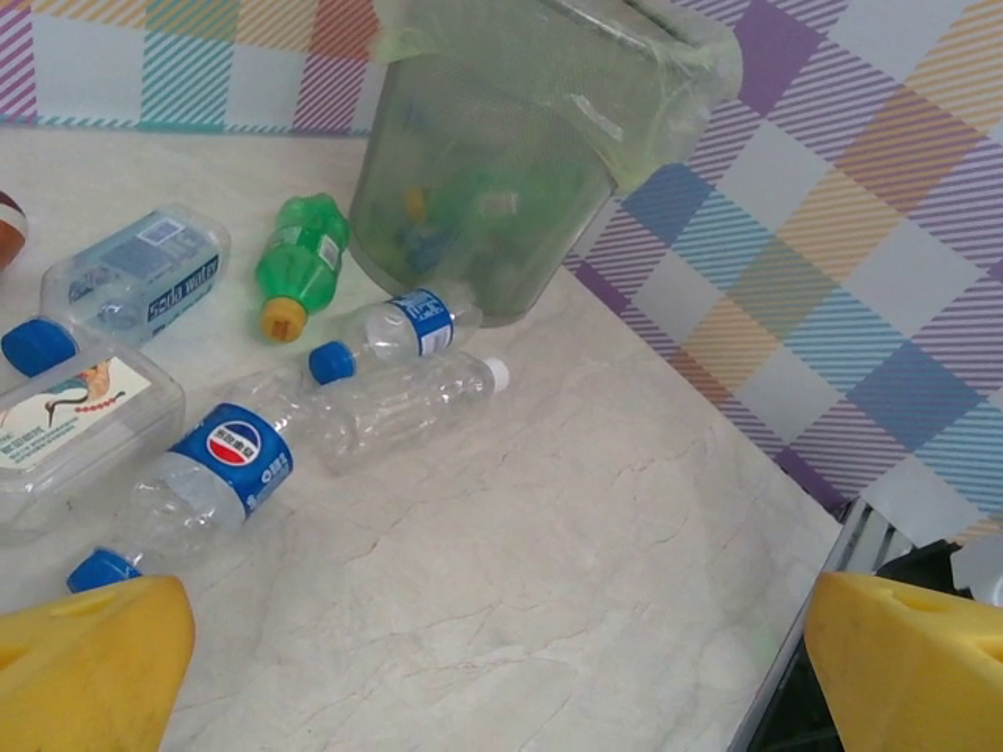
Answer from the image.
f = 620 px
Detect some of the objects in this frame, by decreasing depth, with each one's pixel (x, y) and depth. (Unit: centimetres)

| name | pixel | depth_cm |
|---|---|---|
| clear plastic bottle | [438, 317] | 48.5 |
| clear plastic container | [474, 182] | 48.2 |
| translucent trash bin | [500, 132] | 45.2 |
| green plastic bottle | [298, 271] | 45.2 |
| clear plastic container | [384, 412] | 38.5 |
| clear plastic bottle | [129, 285] | 37.1 |
| clear plastic bottle | [201, 491] | 30.4 |
| clear plastic container | [199, 492] | 30.4 |
| clear plastic container | [107, 408] | 30.3 |

